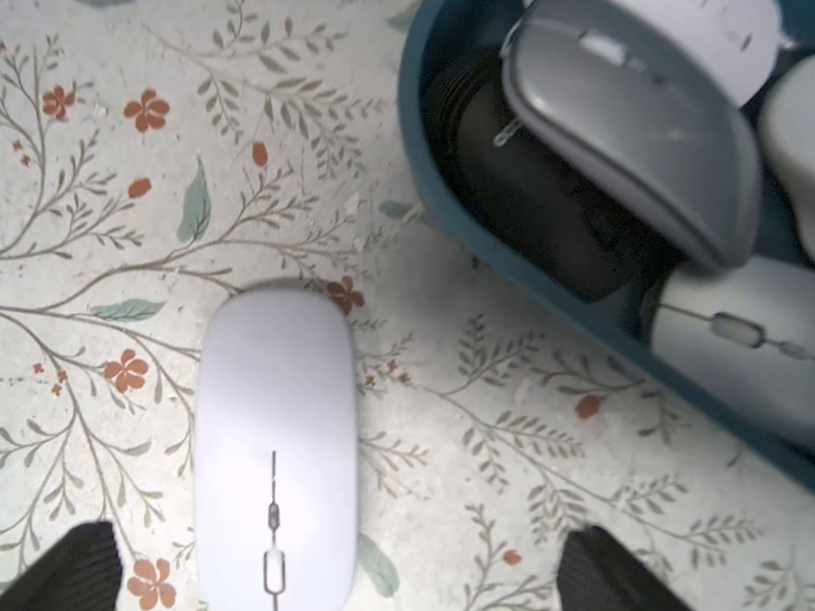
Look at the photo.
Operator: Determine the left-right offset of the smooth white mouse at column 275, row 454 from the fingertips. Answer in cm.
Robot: left 2.5 cm
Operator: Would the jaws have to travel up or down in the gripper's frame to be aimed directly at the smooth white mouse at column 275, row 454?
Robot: down
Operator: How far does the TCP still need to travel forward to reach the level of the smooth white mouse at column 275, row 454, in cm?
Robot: approximately 7.2 cm
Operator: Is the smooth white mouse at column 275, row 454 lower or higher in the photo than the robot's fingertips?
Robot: higher
